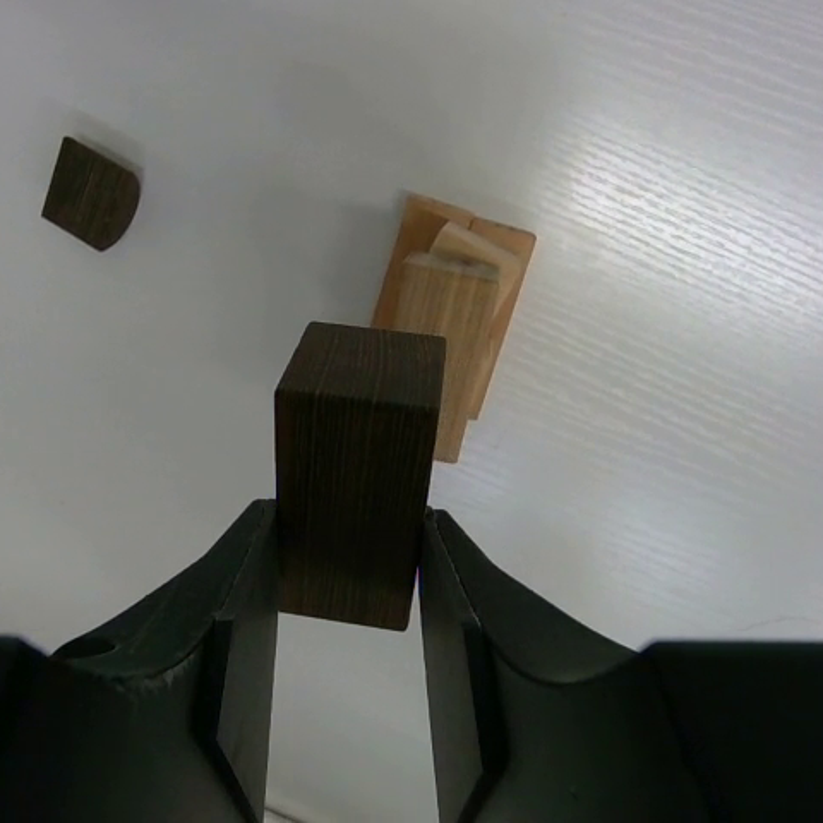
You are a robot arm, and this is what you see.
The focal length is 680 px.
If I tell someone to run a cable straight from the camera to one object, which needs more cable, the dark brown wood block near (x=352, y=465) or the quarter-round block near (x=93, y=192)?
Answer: The quarter-round block.
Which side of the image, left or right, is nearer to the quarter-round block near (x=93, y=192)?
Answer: Left.
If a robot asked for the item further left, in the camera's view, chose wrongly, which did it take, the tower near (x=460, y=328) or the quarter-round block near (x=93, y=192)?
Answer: The tower.
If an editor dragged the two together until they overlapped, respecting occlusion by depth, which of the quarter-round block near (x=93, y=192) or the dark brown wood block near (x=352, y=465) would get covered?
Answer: The quarter-round block.
